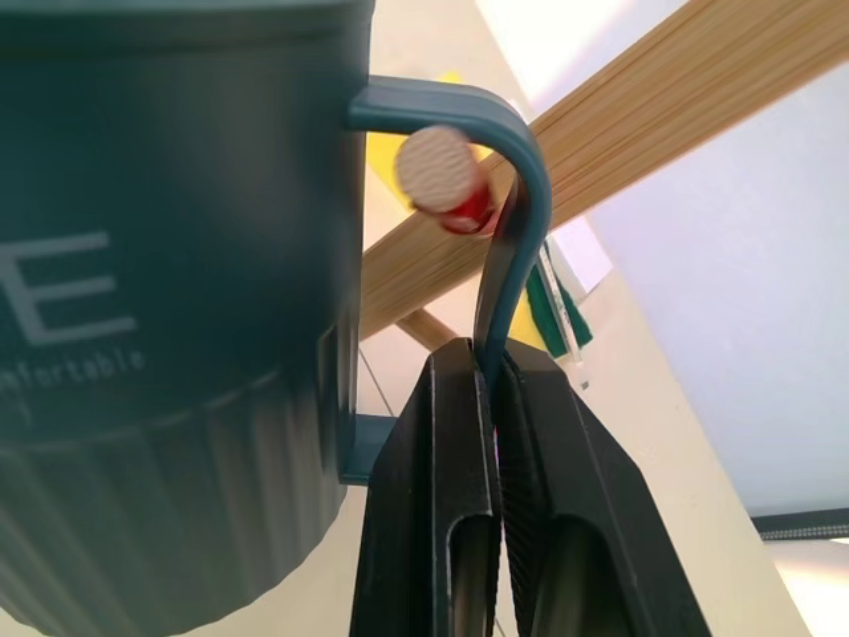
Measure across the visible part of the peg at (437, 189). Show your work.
True size ≈ 1.1 cm
Endpoints: (410, 204), (483, 167)
Size in the image = sqrt((483 - 410)^2 + (204 - 167)^2) = 82 px
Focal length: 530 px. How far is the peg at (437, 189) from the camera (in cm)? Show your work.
Distance from the camera = focal length * true size / size in the image = 530 * 1.1 / 82 = 7.1 cm
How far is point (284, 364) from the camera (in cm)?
7.7
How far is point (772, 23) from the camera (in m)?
0.093
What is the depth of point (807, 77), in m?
0.094
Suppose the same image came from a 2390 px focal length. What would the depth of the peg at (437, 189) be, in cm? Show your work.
Distance from the camera = focal length * true size / size in the image = 2390 * 1.1 / 82 = 32.1 cm
